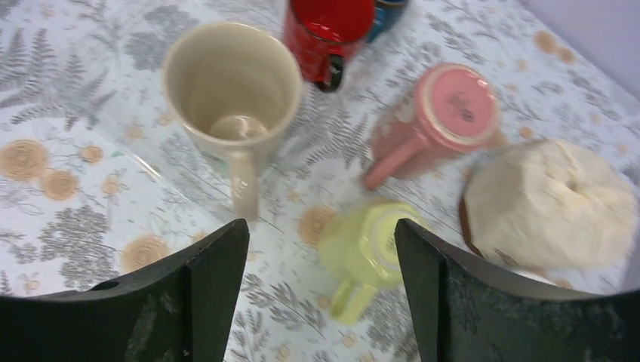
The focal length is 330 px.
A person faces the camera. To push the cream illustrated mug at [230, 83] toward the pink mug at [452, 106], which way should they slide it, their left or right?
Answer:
left
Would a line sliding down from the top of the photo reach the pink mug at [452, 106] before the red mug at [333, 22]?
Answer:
no
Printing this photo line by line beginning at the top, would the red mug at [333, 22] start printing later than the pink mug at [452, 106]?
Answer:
no
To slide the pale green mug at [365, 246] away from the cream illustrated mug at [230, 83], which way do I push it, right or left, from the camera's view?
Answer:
right
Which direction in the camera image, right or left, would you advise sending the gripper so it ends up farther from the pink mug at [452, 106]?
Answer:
left
